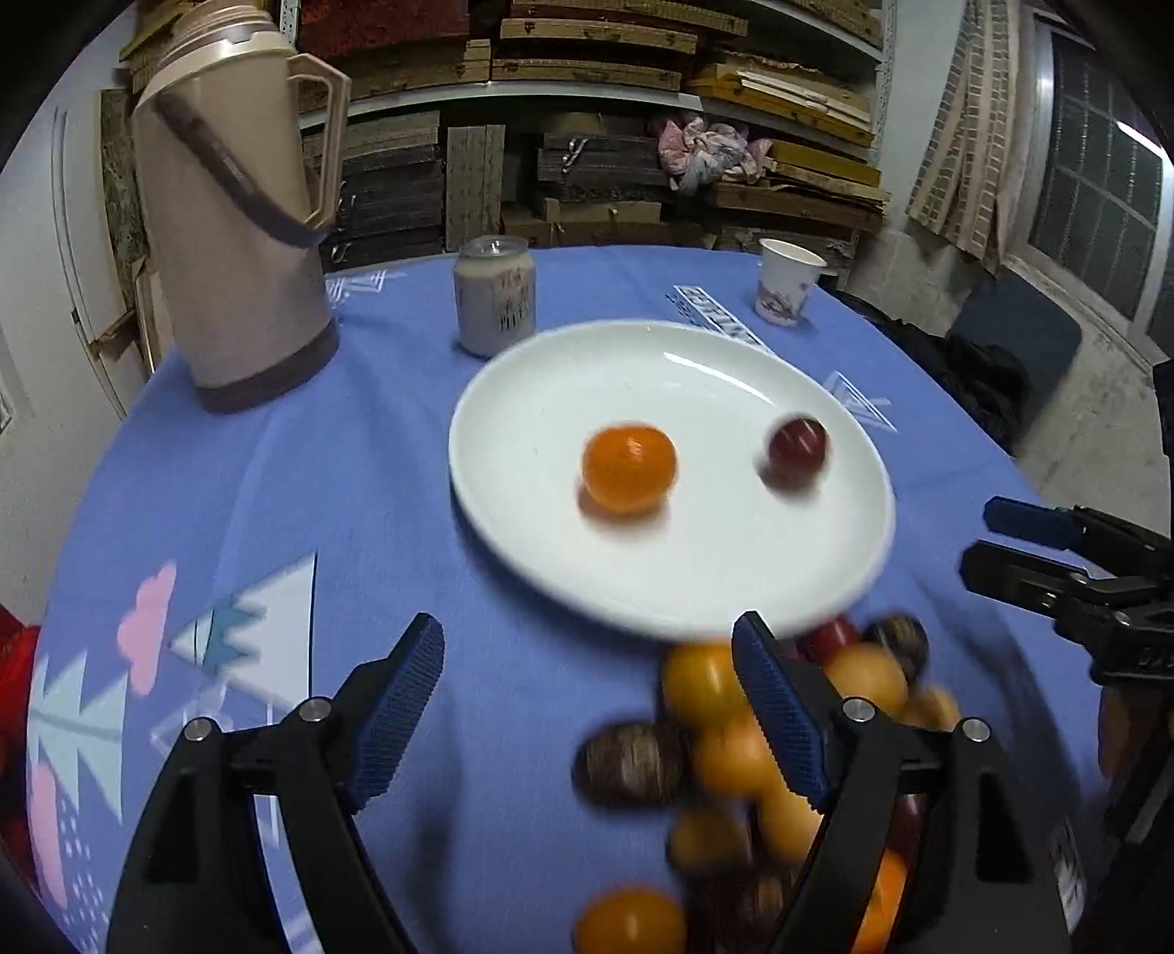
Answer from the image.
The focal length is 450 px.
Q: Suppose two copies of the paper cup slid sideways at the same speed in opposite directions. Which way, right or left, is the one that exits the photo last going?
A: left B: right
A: A
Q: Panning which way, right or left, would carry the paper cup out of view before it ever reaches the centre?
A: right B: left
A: B
